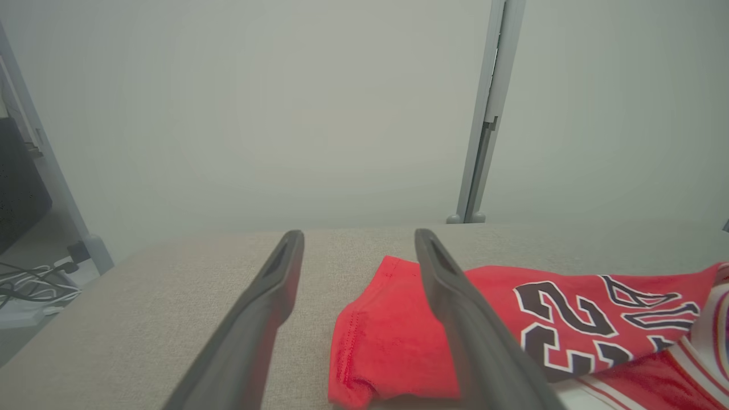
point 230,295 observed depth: 12.3 inches
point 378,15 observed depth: 21.8 inches
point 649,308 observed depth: 9.0 inches
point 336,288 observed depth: 12.5 inches
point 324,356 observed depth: 9.5 inches
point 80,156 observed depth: 23.8 inches
